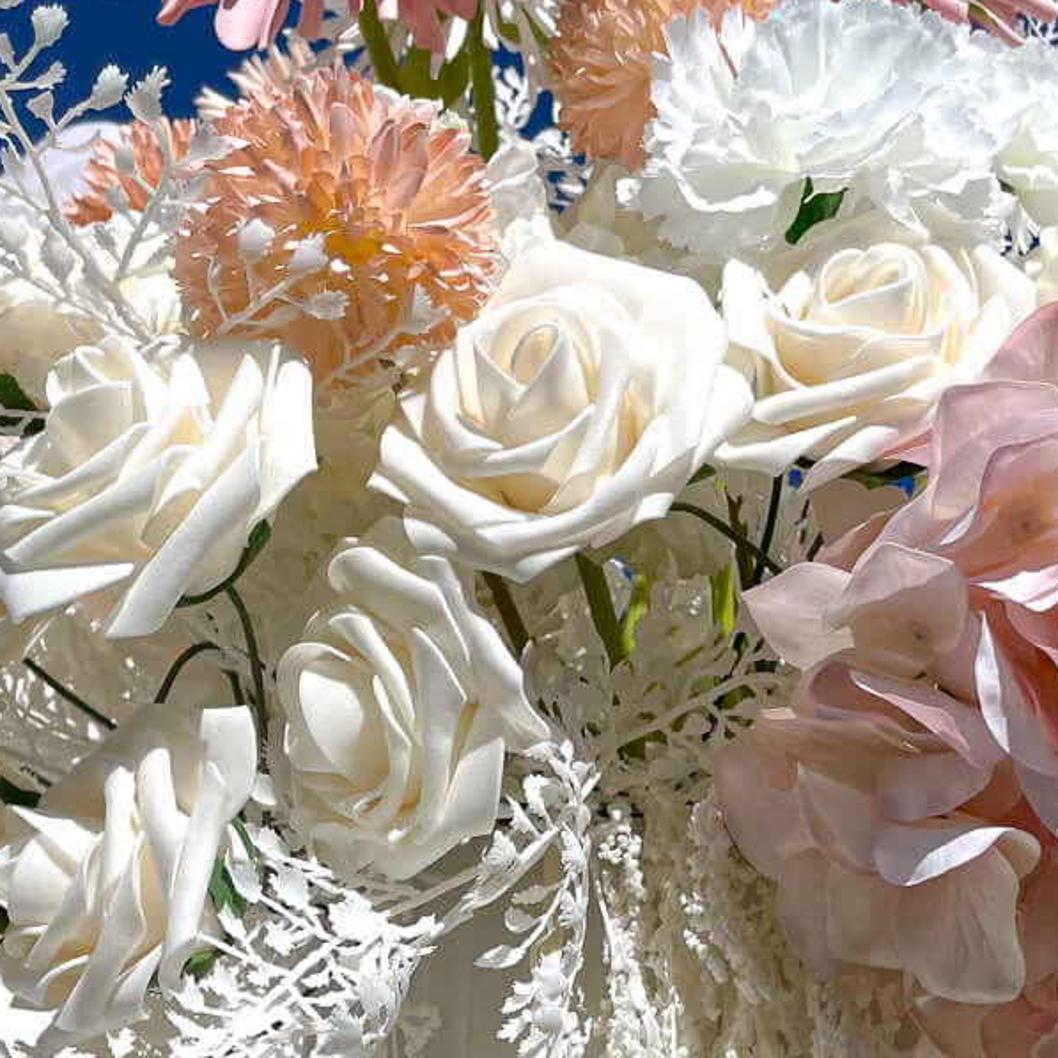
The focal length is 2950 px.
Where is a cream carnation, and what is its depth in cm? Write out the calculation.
Position in the image: (823, 124)
Endpoints: (647, 133), (1018, 112)
Size in the image = sqrt((1018 - 647)**2 + (133 - 112)**2) = 372 px
Actual size ~ 8.1 cm
Distance = focal length * actual size / size in the image = 2950 * 8.1 / 372 = 64.2 cm
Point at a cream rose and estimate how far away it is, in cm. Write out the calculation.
Position in the image: (560, 412)
Endpoints: (412, 527), (709, 302)
Size in the image = sqrt((709 - 412)**2 + (527 - 302)**2) = 373 px
Actual size ~ 7.8 cm
Distance = focal length * actual size / size in the image = 2950 * 7.8 / 373 = 61.7 cm
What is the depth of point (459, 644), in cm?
60.4
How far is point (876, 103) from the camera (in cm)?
63.7
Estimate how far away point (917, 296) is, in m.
0.640
